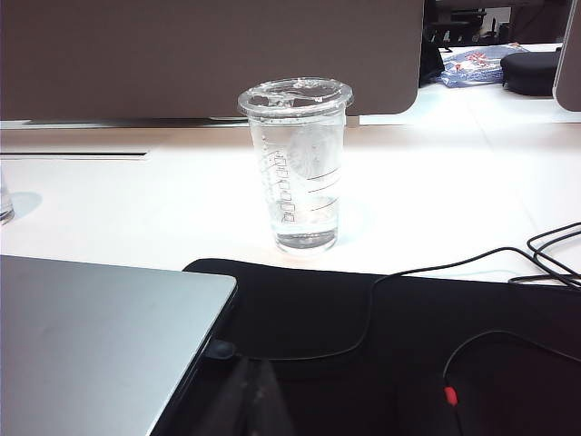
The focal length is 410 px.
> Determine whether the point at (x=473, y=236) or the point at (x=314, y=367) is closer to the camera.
the point at (x=314, y=367)
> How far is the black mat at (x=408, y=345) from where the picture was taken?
0.276 m
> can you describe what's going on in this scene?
it's a white desk with a clear lidded cup standing near the middle, just behind a black mat. a flat silver thing that looks like a closed laptop sits on the left, and thin black cables run across the mat on the right. behind the cup there's a big grey-brown panel, with a few items further back on the right.
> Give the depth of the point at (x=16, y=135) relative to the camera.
0.803 m
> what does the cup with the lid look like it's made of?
clear plastic
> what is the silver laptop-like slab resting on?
it's resting on the black mat.
